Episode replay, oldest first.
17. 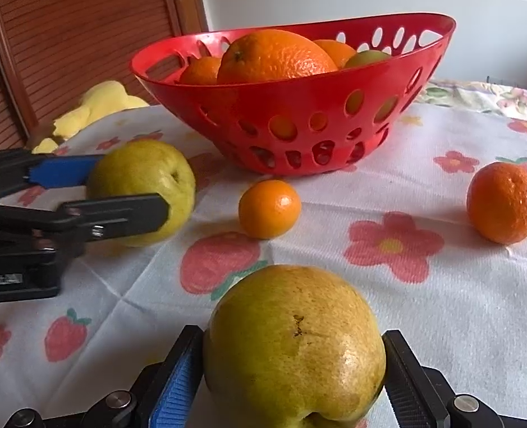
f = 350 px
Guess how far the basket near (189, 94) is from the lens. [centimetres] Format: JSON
{"answer_cm": 17.8}
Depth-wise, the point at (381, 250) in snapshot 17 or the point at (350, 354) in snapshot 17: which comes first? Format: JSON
{"answer": "point at (350, 354) in snapshot 17"}
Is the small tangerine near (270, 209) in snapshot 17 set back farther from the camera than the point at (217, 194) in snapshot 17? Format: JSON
{"answer": false}
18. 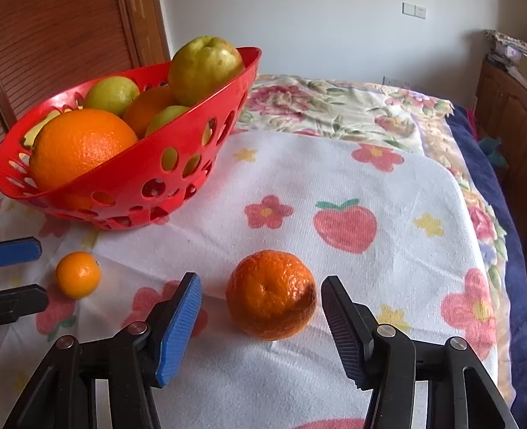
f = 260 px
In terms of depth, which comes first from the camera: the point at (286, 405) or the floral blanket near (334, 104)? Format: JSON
{"answer": "point at (286, 405)"}
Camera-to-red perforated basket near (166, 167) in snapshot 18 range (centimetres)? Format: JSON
{"answer_cm": 12.9}
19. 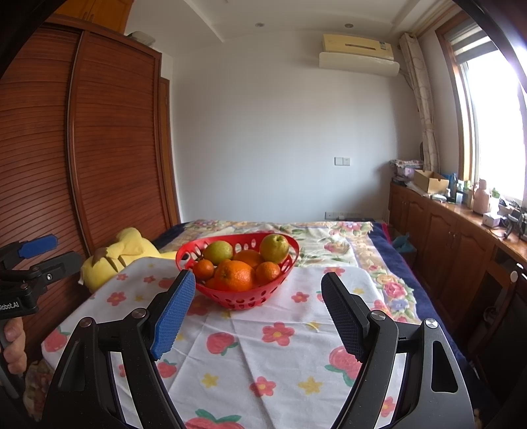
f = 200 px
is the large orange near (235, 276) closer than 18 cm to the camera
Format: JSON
{"answer": false}
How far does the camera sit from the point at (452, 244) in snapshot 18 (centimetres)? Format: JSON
{"answer_cm": 15.9}
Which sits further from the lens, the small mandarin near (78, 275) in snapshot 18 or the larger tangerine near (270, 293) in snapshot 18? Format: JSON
{"answer": "small mandarin"}
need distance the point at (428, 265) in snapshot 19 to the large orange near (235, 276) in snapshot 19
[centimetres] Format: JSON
{"answer_cm": 161.9}
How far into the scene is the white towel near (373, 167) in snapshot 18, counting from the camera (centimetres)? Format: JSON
{"answer_cm": 22.6}
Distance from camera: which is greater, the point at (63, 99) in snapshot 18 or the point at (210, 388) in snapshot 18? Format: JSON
{"answer": "point at (63, 99) in snapshot 18"}
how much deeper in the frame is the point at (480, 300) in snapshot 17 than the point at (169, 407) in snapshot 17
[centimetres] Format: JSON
{"answer_cm": 6.0}
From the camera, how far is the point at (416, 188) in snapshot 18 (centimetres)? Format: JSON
{"answer_cm": 20.2}
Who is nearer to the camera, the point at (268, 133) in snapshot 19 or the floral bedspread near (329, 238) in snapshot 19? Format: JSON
{"answer": "floral bedspread near (329, 238) in snapshot 19"}
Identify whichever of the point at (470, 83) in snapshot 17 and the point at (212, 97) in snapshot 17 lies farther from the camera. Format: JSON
{"answer": "point at (470, 83) in snapshot 17"}
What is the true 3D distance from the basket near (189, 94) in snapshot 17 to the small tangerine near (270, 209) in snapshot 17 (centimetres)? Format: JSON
{"answer_cm": 7.8}
